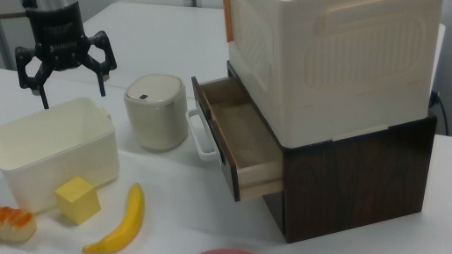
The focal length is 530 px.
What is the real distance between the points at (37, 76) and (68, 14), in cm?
12.8
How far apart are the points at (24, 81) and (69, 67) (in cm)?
7.2
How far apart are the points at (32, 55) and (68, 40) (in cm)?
6.9
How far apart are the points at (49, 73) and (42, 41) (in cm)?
5.7
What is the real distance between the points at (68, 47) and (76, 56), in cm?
1.8
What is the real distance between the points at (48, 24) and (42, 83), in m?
0.106
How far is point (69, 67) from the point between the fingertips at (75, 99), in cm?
6.5
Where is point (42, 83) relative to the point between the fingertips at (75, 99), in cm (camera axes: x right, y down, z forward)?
-4.2, -2.4, -4.5
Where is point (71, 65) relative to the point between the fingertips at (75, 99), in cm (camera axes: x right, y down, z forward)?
0.3, -5.1, -4.4
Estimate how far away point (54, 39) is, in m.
0.770
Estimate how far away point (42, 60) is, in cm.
80.7
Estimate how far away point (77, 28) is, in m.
0.782
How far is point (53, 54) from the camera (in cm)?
80.3
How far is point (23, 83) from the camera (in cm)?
81.6
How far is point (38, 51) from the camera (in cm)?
79.9
